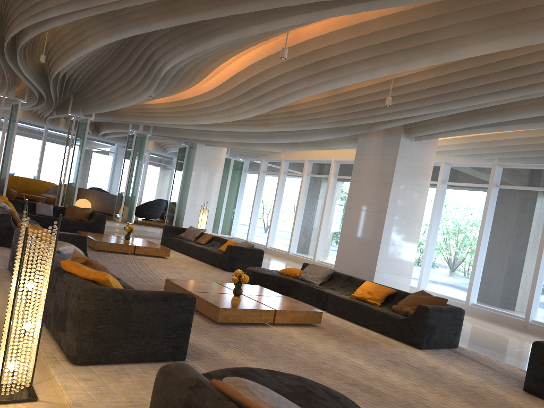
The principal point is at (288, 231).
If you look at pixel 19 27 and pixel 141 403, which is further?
pixel 19 27

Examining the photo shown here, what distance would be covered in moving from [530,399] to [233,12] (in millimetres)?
5199

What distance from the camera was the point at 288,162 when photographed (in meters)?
17.3

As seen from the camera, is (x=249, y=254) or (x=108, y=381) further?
(x=249, y=254)

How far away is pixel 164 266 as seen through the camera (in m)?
9.20

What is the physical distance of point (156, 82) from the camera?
9372 millimetres

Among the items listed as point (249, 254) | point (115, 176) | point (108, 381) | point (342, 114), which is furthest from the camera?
point (115, 176)

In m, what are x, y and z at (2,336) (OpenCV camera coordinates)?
(-1.73, 0.64, 2.86)

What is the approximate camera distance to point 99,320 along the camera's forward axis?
11.5 ft

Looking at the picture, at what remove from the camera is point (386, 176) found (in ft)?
32.9

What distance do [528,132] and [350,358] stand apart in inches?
265

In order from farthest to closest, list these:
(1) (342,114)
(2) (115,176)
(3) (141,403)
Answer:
(2) (115,176), (1) (342,114), (3) (141,403)

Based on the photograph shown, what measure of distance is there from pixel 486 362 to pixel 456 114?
4.36 meters

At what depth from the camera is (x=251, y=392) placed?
7.34 ft

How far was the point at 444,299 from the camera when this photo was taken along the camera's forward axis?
6.69 meters

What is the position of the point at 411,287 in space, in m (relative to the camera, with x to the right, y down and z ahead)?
(3.22, 1.46, 12.26)

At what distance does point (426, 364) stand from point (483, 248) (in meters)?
6.20

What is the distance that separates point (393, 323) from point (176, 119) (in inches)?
379

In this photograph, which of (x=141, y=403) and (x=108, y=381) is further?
(x=108, y=381)

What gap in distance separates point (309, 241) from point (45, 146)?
13.6 meters

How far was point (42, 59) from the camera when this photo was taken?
9161mm

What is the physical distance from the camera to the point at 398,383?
178 inches

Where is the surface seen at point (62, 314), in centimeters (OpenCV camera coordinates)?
(-181, 67, 378)
